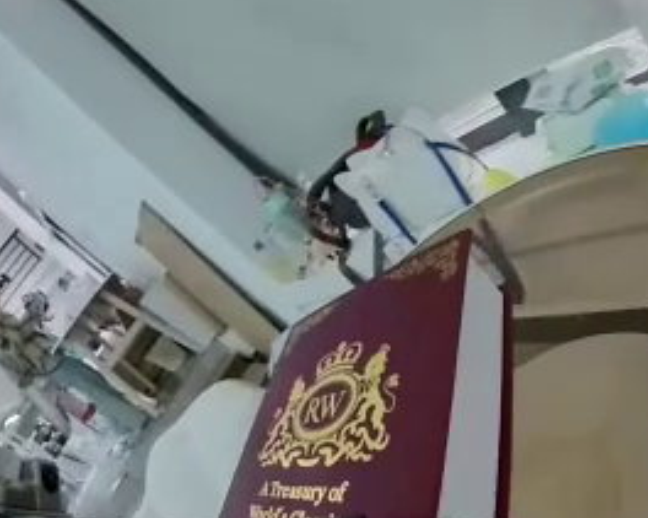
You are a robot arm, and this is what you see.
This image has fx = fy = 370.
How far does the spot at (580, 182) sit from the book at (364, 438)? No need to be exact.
approximately 46 cm
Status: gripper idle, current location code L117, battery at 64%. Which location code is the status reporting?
The status reports location code L117.
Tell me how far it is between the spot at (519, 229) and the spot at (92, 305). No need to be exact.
approximately 243 cm
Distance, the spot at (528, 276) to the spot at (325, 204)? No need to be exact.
approximately 62 cm
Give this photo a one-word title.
Treasury
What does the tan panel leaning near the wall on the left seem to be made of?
It looks like it's made of wood or cardboard.
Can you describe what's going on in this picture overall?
The view is tilted, with a dark red hardcover decorated in gold filling much of the foreground. Behind it are a pale wall, a cluttered surface with bags and other items, and what looks like a tan chair on the right. On the left, the room stretches back to a messy area with wooden furniture and assorted objects.
